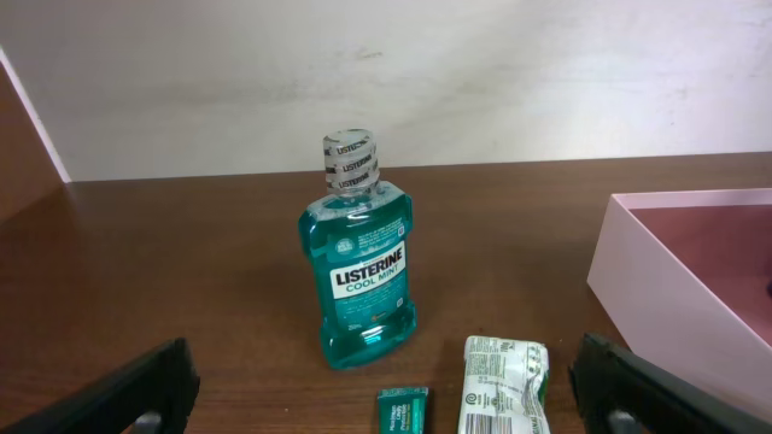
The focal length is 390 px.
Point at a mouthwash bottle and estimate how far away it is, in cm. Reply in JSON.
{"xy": [355, 224], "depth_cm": 23.8}
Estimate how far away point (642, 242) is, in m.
0.276
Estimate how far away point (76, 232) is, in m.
0.500
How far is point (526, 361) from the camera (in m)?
0.258
